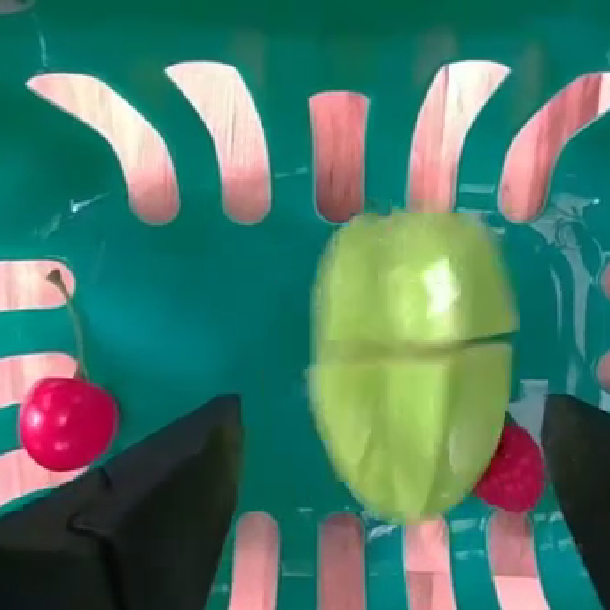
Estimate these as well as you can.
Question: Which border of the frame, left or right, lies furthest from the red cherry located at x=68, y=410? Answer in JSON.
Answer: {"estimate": "right"}

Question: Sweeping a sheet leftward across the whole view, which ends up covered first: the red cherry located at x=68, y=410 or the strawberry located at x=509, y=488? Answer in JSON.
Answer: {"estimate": "the strawberry"}

